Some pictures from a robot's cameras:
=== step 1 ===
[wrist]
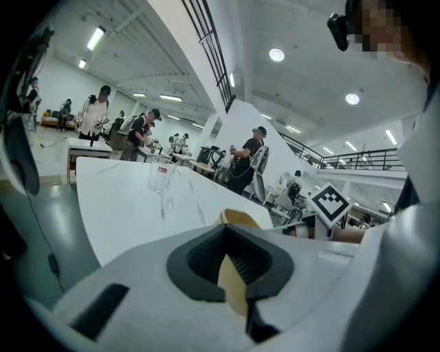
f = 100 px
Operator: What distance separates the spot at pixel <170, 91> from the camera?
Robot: 10.1 ft
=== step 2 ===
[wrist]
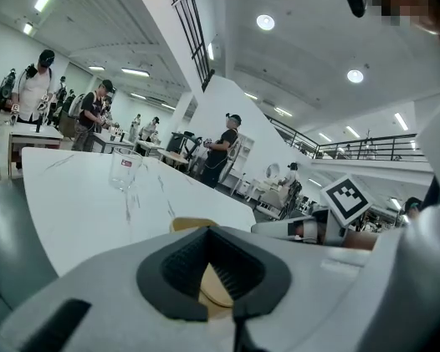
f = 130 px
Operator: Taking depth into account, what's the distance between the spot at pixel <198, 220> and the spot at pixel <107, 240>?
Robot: 0.6 ft
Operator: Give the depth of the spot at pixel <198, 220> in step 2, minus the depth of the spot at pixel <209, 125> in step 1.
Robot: -10.4 ft
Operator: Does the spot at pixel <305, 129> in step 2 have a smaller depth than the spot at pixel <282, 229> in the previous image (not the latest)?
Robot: no
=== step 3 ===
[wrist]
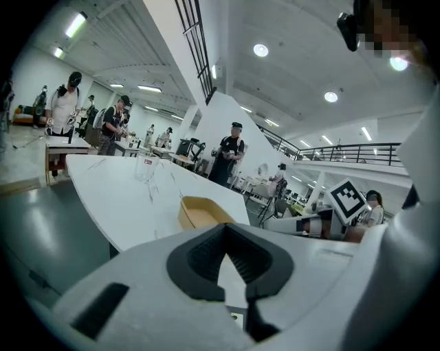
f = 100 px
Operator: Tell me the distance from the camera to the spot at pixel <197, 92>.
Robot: 9.1 ft
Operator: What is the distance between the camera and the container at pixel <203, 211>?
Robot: 1.0 ft
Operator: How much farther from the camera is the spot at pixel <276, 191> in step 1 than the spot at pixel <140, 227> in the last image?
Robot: 12.0 ft
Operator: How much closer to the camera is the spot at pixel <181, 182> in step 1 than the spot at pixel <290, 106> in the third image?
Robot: 14.4 ft
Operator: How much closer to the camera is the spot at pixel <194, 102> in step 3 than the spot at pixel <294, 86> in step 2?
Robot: 6.1 ft
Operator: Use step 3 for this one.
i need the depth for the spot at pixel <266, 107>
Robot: 18.7 ft
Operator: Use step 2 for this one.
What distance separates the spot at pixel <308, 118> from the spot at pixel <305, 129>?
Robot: 2.2 ft
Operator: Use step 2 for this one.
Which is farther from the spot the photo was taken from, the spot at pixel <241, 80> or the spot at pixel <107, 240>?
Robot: the spot at pixel <241, 80>
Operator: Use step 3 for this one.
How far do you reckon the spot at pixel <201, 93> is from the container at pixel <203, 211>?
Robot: 13.2 ft
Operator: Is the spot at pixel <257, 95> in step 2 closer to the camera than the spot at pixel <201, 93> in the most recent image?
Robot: no
